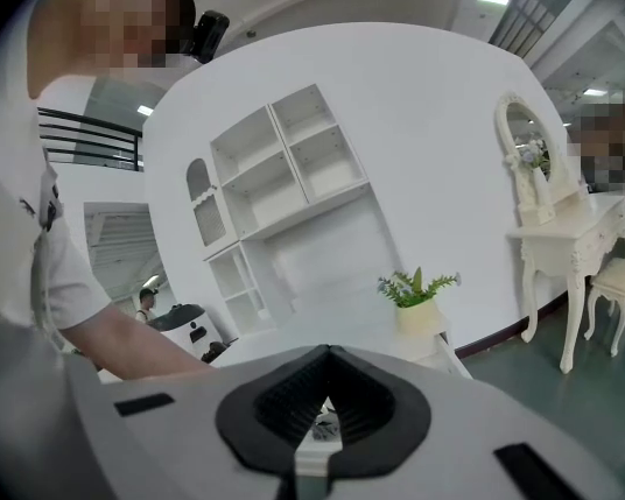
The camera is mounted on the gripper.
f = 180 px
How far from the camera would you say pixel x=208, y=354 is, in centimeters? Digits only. 96.8
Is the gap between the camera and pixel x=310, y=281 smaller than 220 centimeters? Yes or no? Yes.
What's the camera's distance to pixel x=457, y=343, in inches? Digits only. 33.8
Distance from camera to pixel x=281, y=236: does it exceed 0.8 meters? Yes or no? Yes.
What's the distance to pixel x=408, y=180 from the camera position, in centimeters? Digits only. 85.6
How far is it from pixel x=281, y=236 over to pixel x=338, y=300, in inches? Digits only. 21.1
